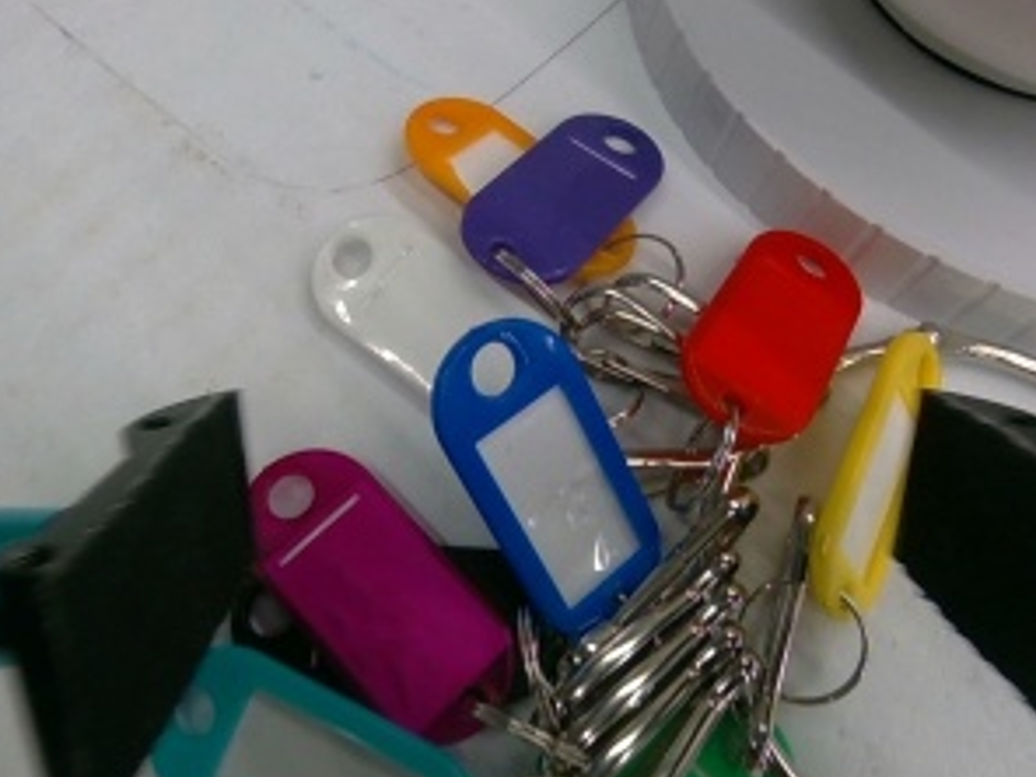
Operator: gripper aperture needed for the pink tag at <404, 624> (centimetres)? Use a full sentence.
Robot: The real width of the pink tag at <404, 624> is roughly 2.0 cm.
Operator: what length is the pink tag at <404, 624>
Measure in centimetres. Use a full sentence.
Robot: The estimated length of the pink tag at <404, 624> is 4.5 cm.
